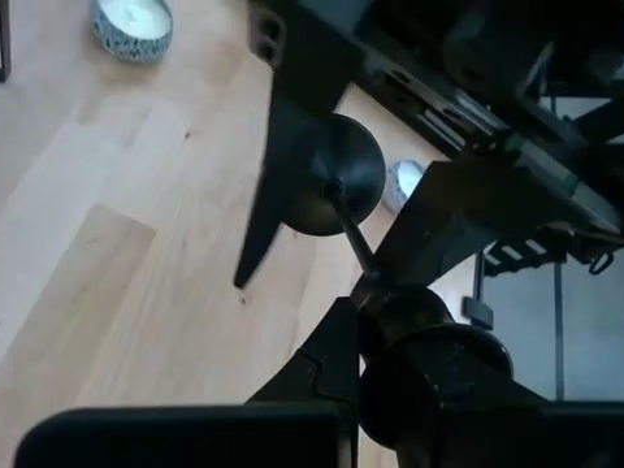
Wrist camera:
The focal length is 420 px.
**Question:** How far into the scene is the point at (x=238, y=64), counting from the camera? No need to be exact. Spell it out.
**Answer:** four hundred twenty-three millimetres

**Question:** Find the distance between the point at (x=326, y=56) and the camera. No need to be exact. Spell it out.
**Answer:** one hundred millimetres

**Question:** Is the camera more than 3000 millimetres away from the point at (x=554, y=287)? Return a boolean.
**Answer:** false

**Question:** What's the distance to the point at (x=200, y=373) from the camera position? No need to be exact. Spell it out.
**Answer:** three hundred seventeen millimetres

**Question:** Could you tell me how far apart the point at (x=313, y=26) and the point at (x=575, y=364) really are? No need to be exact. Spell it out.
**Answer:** two thousand six hundred forty-four millimetres

